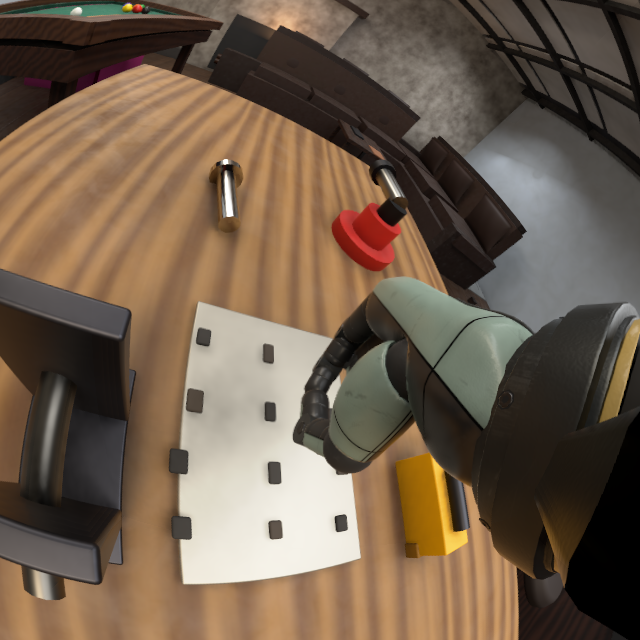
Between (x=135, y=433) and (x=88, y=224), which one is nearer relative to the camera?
(x=135, y=433)

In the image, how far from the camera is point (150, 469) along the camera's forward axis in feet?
0.470

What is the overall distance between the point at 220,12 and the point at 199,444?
491.1cm

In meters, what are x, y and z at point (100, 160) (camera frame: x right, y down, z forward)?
(-0.252, -0.183, 0.230)

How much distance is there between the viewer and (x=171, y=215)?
10.09 inches

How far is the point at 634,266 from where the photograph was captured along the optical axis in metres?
1.921

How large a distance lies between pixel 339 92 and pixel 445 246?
2.673 meters

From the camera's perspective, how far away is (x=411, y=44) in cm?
287.6

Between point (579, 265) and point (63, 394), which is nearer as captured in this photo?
point (63, 394)

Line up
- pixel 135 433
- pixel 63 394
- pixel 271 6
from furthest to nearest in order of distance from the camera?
pixel 271 6 > pixel 135 433 > pixel 63 394

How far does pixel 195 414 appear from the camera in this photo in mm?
176

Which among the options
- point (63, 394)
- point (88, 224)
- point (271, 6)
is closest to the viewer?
point (63, 394)

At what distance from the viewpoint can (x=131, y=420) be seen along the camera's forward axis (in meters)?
0.152

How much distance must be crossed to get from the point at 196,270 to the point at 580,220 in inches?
177.58

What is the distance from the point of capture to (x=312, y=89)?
2.985 m

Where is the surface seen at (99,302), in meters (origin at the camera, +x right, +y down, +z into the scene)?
(-0.067, -0.005, 0.070)

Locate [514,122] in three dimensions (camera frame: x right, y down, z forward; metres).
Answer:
(3.589, -3.645, 3.623)

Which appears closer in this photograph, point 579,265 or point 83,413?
point 83,413

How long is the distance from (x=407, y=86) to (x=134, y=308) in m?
5.298

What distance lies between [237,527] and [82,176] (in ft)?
1.154

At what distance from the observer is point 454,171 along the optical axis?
3392 millimetres

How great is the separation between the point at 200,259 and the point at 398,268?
33.9 cm

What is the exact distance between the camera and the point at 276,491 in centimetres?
17.7
